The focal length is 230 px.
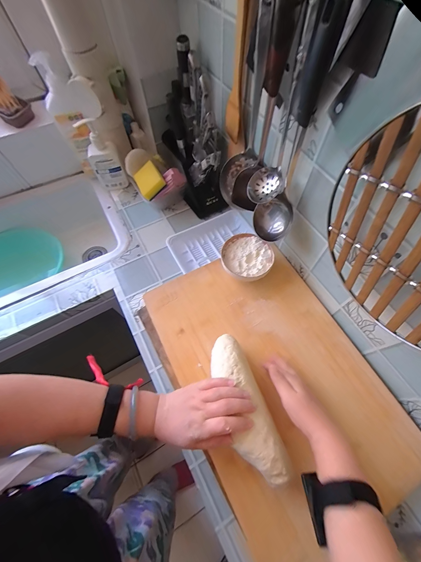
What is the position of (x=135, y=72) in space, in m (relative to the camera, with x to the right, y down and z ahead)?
(-0.203, -0.572, 0.665)

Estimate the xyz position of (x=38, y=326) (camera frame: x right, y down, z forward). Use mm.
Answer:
(-420, 115, 588)

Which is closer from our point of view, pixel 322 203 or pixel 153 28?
pixel 322 203

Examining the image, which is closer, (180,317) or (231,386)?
(231,386)

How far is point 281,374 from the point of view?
1.195 ft

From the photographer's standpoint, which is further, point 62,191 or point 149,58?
point 62,191

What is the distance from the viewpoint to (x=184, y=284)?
0.527 metres

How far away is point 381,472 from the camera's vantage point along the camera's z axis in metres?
0.361

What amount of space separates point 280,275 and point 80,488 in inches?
23.40

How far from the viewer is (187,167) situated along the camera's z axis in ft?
2.133

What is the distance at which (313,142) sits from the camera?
0.356 m

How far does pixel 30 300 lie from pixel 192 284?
42.7 cm

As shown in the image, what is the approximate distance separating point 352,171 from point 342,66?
4.55 inches

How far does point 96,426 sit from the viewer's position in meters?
0.319

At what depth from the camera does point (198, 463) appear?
1.443 feet

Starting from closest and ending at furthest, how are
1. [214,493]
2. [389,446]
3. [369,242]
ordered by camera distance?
[369,242]
[389,446]
[214,493]

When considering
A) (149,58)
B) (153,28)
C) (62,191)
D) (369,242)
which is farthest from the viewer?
(62,191)

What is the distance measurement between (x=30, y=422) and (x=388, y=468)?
54.1cm

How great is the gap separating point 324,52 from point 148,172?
19.45 inches

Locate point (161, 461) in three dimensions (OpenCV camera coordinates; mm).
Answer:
(-221, 850, 1070)

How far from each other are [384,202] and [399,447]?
419 mm

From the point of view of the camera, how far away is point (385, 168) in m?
0.254

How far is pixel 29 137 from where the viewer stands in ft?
2.309
